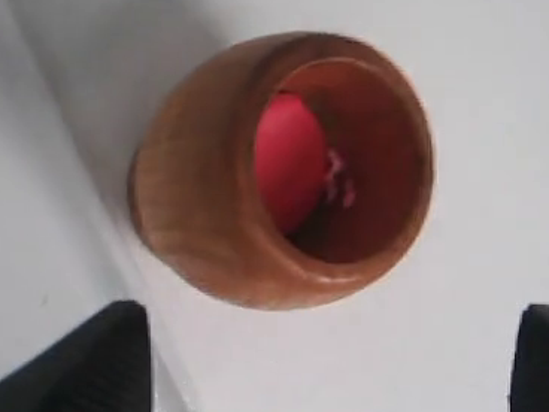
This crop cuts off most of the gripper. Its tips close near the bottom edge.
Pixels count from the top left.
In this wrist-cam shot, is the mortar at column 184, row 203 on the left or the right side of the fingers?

Left.

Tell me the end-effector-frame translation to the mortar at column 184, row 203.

Left 4.8 centimetres, down 2.0 centimetres, forward 13.6 centimetres.

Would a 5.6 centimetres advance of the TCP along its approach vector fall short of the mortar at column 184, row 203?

Yep.

